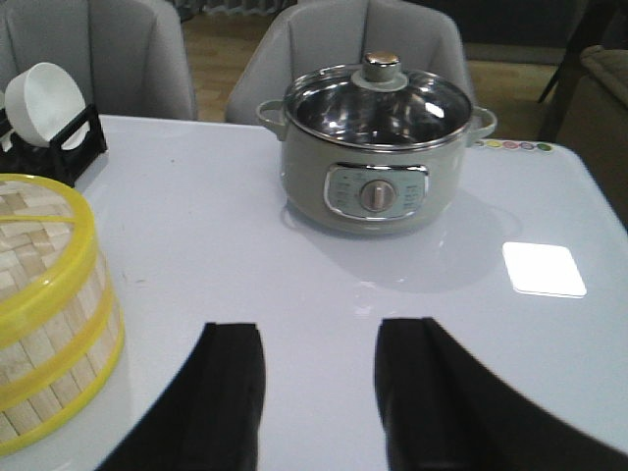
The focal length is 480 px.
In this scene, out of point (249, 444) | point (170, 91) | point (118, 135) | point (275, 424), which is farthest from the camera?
point (170, 91)

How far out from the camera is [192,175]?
73.4cm

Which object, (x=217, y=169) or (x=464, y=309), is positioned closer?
(x=464, y=309)

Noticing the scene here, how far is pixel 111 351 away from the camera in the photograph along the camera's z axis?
456 mm

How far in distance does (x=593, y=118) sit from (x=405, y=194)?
3.919 ft

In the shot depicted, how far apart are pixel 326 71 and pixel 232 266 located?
0.957 feet

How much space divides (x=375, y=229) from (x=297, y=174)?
0.385ft

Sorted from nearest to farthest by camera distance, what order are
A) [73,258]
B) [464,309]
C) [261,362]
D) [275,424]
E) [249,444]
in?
[249,444], [261,362], [73,258], [275,424], [464,309]

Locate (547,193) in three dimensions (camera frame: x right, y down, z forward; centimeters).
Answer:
(34.8, -4.5, 71.7)

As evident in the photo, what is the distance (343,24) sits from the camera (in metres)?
0.946

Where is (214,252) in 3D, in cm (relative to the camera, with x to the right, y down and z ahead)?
(-12.0, 3.5, 60.0)

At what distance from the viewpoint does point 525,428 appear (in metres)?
0.070

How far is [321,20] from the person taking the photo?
939 millimetres

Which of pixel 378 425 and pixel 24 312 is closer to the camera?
pixel 24 312

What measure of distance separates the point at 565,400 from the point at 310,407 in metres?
0.237

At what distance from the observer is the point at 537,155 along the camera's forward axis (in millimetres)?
802

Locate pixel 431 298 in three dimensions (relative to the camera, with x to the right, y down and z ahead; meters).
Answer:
(0.136, 0.084, 0.548)

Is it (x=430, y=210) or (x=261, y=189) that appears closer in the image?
(x=430, y=210)

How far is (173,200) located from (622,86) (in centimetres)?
128.5

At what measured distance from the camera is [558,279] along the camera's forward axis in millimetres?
579

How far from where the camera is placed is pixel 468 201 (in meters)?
0.700

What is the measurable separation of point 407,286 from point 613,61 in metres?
1.261

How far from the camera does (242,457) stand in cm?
7.0
